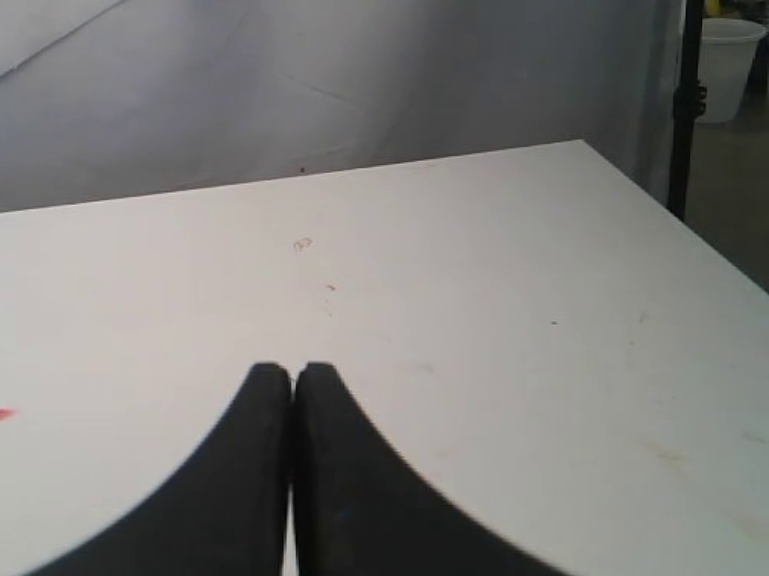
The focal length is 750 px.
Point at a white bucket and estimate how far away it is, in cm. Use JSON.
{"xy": [730, 41], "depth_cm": 241.5}
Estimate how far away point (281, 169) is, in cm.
99.1
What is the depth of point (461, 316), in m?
0.48
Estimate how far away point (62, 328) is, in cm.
51.6
